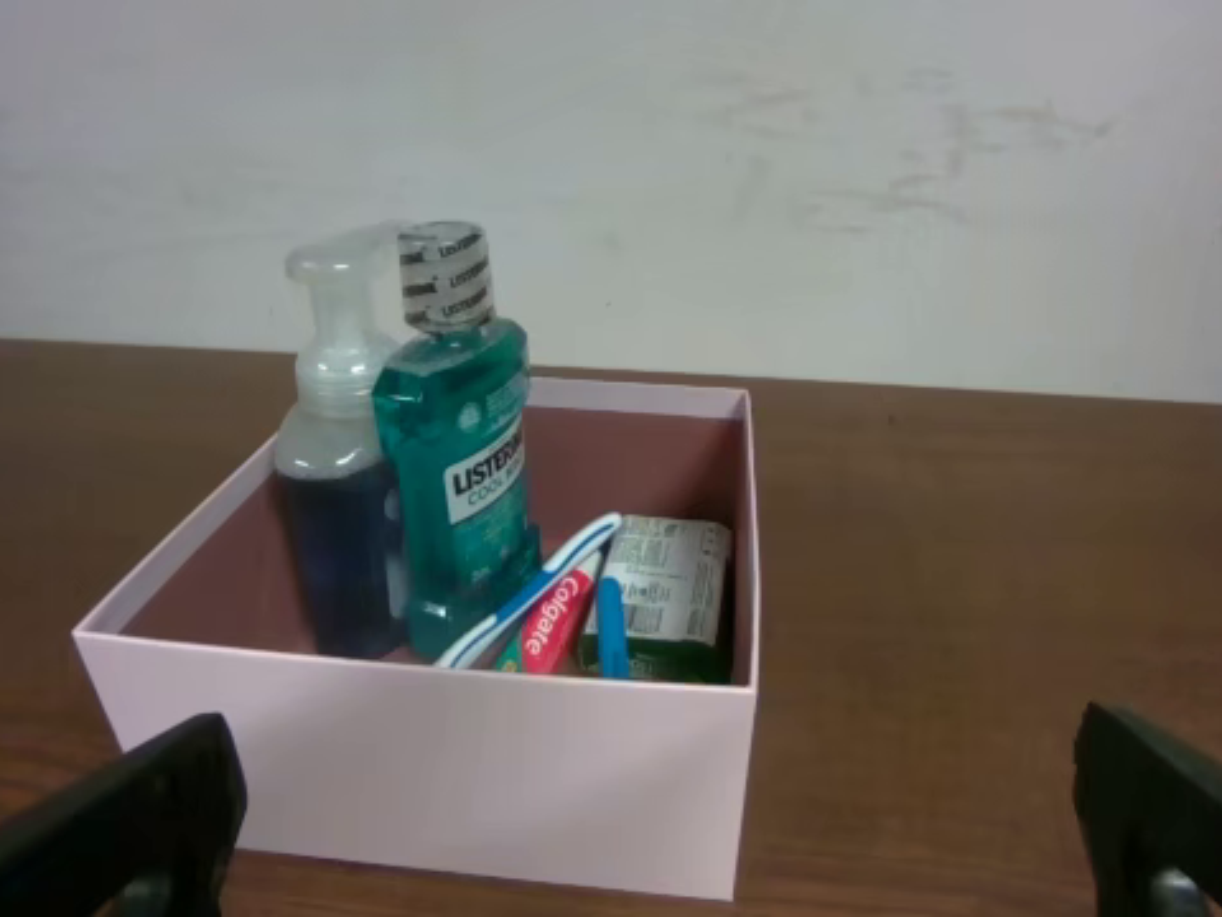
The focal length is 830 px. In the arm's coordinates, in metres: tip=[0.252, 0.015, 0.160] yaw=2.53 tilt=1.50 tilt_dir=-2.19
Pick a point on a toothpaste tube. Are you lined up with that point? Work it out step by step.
Toothpaste tube: pixel (538, 648)
Going straight down, the gripper lands: below the image
Error right in the image ≈ -0.037 m
Error up in the image ≈ 0.189 m
Image right, in the arm's axes = (cos(yaw), sin(yaw)) = (cos(2.53), sin(2.53)) = (-0.819, 0.574)
Image up, in the arm's axes = (-sin(yaw), cos(yaw)) = (-0.574, -0.819)
Move = error right · image right + error up · image up = -0.037 · (-0.819, 0.574) + 0.189 · (-0.574, -0.819) = (-0.078, -0.176) m
Target = tip + move = (0.252, 0.015) + (-0.078, -0.176) = (0.174, -0.161) m
Distance to move = √((-0.078)² + (-0.176)²) = 0.193 m
Lined up (within 0.02 m)? 0.193 ≥ 0.02, so no
